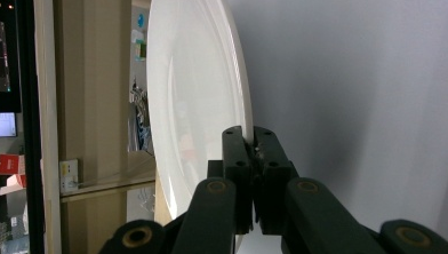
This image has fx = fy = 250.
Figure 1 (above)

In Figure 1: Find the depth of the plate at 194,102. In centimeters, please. 22.2
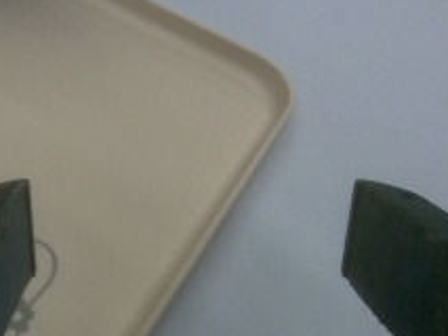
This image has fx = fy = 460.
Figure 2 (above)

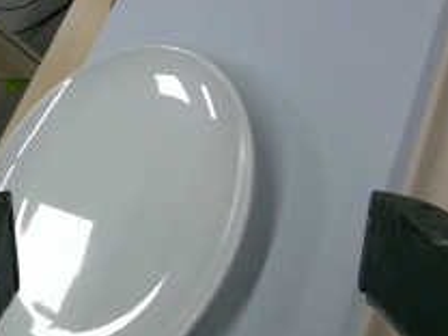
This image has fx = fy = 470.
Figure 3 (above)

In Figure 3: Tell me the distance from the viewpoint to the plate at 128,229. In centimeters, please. 24.2
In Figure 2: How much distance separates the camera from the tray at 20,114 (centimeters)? 19.7
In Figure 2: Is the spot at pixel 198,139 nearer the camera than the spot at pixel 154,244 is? No.
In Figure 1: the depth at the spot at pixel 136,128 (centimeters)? 206.5
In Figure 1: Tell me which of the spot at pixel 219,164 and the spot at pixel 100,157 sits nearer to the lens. spot at pixel 219,164
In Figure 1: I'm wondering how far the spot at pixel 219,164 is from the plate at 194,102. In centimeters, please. 12.8
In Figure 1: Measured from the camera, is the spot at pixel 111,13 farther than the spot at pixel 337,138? Yes.
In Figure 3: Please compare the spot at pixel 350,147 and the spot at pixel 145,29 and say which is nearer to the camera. spot at pixel 350,147
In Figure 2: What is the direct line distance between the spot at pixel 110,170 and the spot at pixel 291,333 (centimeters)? 9.7
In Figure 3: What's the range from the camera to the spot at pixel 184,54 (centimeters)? 25.6
